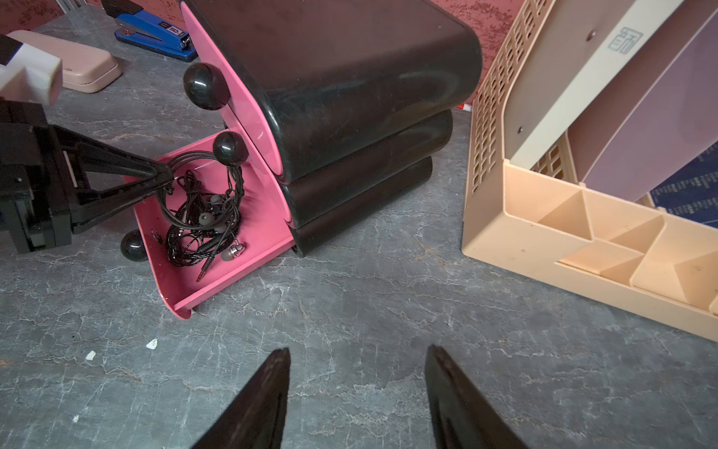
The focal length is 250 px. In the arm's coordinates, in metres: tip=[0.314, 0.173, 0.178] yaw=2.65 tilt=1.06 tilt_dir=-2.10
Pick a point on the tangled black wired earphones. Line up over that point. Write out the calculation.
Tangled black wired earphones: pixel (201, 222)
Going straight down, the gripper lands at: (341, 387)
Gap right in the image ≈ -0.154 m
Gap up in the image ≈ 0.134 m
Image right, in the arm's axes = (cos(yaw), sin(yaw)) = (cos(2.65), sin(2.65)) = (-0.882, 0.472)
Image up, in the arm's axes = (-sin(yaw), cos(yaw)) = (-0.472, -0.882)
Move = gap right × image right + gap up × image up = -0.154 × (-0.882, 0.472) + 0.134 × (-0.472, -0.882) = (0.073, -0.191) m
Target = tip + move = (0.314, 0.173) + (0.073, -0.191) = (0.387, -0.018) m
Distance to move = √(0.073² + (-0.191)²) = 0.204 m
Lined up to begin with (within 0.02 m)? 0.204 ≥ 0.02, so no
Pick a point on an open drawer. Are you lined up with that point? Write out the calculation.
Open drawer: pixel (233, 279)
Going straight down, the gripper lands at: (341, 387)
Gap right in the image ≈ -0.107 m
Gap up in the image ≈ 0.080 m
Image right, in the arm's axes = (cos(yaw), sin(yaw)) = (cos(2.65), sin(2.65)) = (-0.882, 0.472)
Image up, in the arm's axes = (-sin(yaw), cos(yaw)) = (-0.472, -0.882)
Move = gap right × image right + gap up × image up = -0.107 × (-0.882, 0.472) + 0.080 × (-0.472, -0.882) = (0.057, -0.121) m
Target = tip + move = (0.314, 0.173) + (0.057, -0.121) = (0.371, 0.052) m
Distance to move = √(0.057² + (-0.121)²) = 0.134 m
Lined up (within 0.02 m)? 0.134 ≥ 0.02, so no
